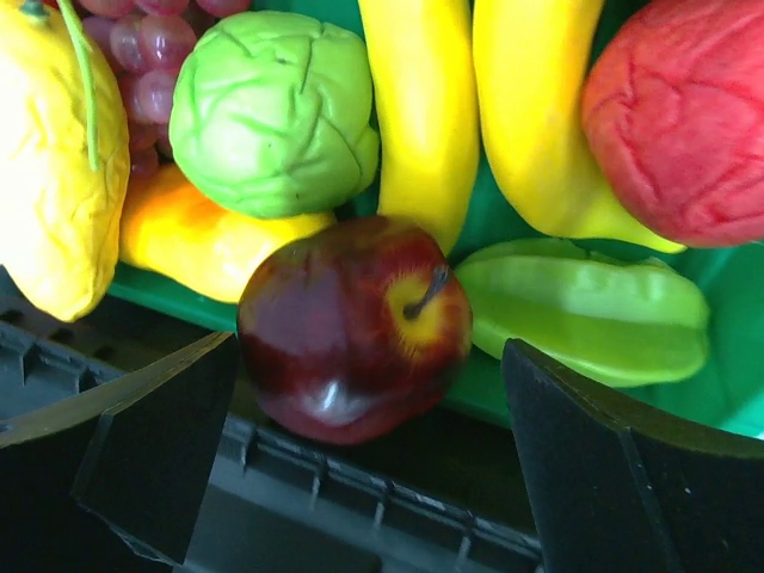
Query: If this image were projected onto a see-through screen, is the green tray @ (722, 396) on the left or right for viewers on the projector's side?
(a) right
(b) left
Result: a
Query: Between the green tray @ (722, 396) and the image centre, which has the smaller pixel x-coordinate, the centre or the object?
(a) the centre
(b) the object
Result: a
